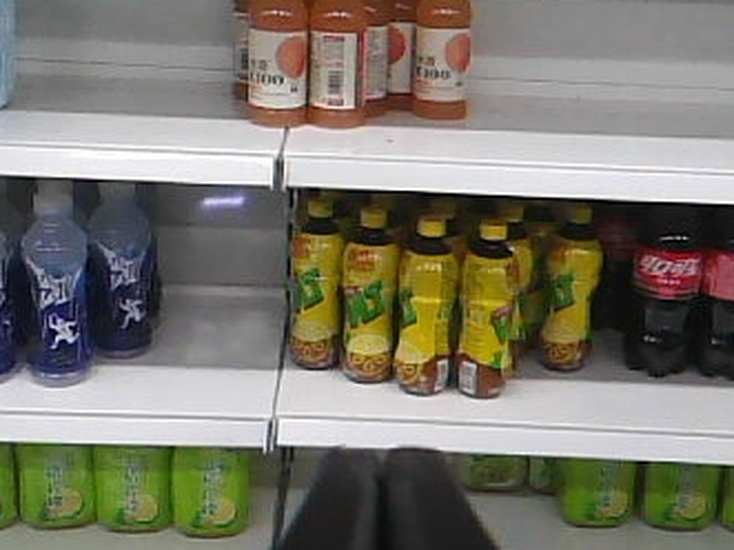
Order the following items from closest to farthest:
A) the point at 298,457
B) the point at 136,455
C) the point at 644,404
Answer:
the point at 644,404
the point at 136,455
the point at 298,457

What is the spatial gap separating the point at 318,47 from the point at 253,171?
0.17m

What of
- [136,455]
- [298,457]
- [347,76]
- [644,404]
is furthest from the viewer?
[298,457]

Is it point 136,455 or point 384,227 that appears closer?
point 384,227

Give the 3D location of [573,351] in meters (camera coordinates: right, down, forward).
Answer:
(0.244, 0.092, 1.307)

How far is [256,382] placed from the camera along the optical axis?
1.28 meters

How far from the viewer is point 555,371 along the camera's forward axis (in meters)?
1.32

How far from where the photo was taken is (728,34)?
1377mm

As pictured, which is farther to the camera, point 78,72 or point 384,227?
point 78,72

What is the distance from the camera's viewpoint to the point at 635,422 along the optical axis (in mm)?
1215

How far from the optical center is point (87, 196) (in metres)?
1.28

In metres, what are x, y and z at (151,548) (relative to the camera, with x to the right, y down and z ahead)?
(-0.269, 0.343, 1.385)

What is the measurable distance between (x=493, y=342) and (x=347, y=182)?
26.7cm

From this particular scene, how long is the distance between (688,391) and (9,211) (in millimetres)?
801

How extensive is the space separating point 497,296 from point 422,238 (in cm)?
10.4

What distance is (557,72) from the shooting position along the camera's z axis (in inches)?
55.05

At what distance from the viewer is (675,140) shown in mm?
1207

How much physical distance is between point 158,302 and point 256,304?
13.7cm

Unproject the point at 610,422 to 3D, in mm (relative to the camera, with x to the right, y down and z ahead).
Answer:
(268, 163, 1212)

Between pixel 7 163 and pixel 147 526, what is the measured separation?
551 mm

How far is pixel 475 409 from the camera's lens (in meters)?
1.22

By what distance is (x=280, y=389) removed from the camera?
1.26m

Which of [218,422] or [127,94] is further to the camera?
[127,94]
